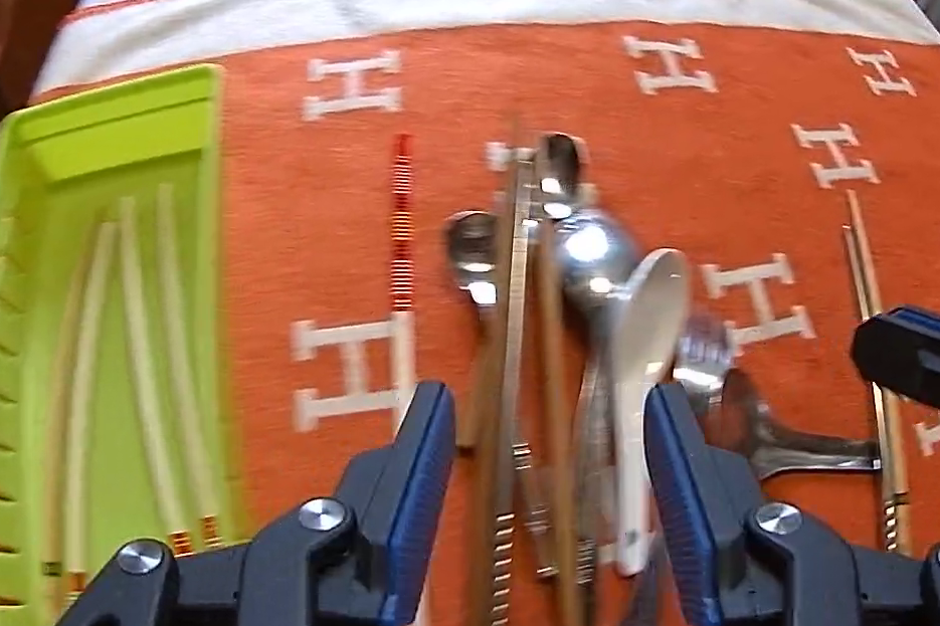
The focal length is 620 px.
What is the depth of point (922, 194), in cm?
31.7
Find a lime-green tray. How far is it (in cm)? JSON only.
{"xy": [66, 160], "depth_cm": 23.1}
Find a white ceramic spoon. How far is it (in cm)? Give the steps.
Location: (652, 305)
Edges: (617, 513), (659, 251)
Span in pixels = sqrt((659 - 617)**2 + (513 - 251)**2) = 265 px
Actual span ~ 9.8 cm
Distance from the camera = focal length * actual span / span in pixels = 620 * 9.8 / 265 = 22.9 cm
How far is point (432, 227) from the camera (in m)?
0.258
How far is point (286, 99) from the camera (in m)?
0.283
